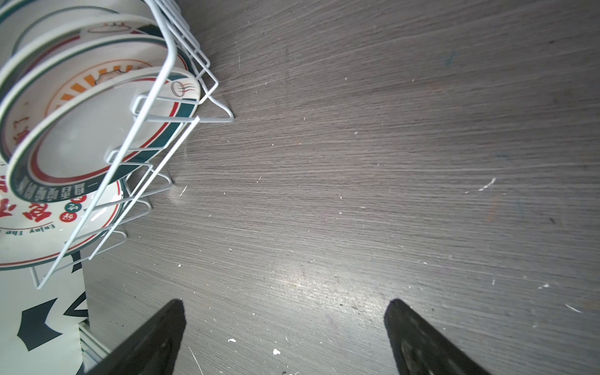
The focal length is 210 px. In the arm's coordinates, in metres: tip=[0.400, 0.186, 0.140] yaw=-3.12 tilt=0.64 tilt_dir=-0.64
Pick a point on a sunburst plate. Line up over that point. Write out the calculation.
Sunburst plate: at (84, 87)
Where the gripper would land: (355, 236)
Gap right in the picture: about -0.163 m
Gap up in the picture: about 0.113 m
Picture right, in the arm's axes = (cos(yaw), sin(yaw)) = (cos(-3.12), sin(-3.12)) = (-1.000, -0.022)
Picture up, in the arm's axes = (-sin(yaw), cos(yaw)) = (0.022, -1.000)
Move = gap right * picture right + gap up * picture up = -0.163 * (-1.000, -0.022) + 0.113 * (0.022, -1.000) = (0.165, -0.109) m
Goal = tip + move = (0.400, 0.186) + (0.165, -0.109) = (0.565, 0.077) m
Distance to move = sqrt(0.165^2 + (-0.109)^2) = 0.198 m
Lined up to begin with (within 0.02 m)? 0.198 >= 0.02, so no
